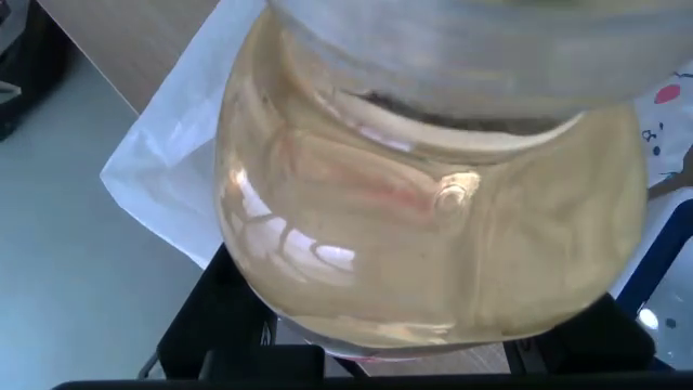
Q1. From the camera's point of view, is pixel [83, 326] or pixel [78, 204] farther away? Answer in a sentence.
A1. Pixel [78, 204] sits farther back.

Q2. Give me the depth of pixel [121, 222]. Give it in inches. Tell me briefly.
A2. Depth: 44.5 inches.

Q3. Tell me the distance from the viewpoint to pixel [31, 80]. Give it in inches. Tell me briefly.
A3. Somewhere near 50.0 inches.

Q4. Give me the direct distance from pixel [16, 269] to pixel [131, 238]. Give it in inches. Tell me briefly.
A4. Roughly 15.5 inches in a straight line.

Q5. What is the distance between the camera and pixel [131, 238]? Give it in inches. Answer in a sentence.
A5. Pixel [131, 238] sits about 43.9 inches away.

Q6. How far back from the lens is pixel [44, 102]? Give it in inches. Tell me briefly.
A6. Close to 55.7 inches.

